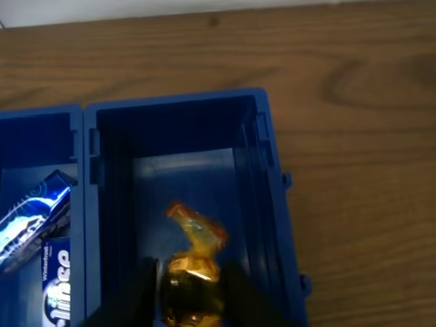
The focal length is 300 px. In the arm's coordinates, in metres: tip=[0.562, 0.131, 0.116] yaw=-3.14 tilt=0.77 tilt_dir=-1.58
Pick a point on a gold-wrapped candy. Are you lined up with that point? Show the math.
Gold-wrapped candy: pixel (193, 266)
Spot straight below the gripper: (195, 257)
Error right in the image ~ -0.001 m
Error up in the image ~ -0.002 m
Image right, in the arm's axes = (cos(yaw), sin(yaw)) = (cos(-3.14), sin(-3.14)) = (-1.000, -0.002)
Image up, in the arm's axes = (-sin(yaw), cos(yaw)) = (0.002, -1.000)
Move = error right * image right + error up * image up = -0.001 * (-1.000, -0.002) + (-0.002) * (0.002, -1.000) = (0.001, 0.002) m
Target = tip + move = (0.562, 0.131) + (0.001, 0.002) = (0.563, 0.133) m
Distance to move = sqrt(0.001**2 + 0.002**2) = 0.002 m
Lined up (within 0.02 m)? 0.002 < 0.02, so yes
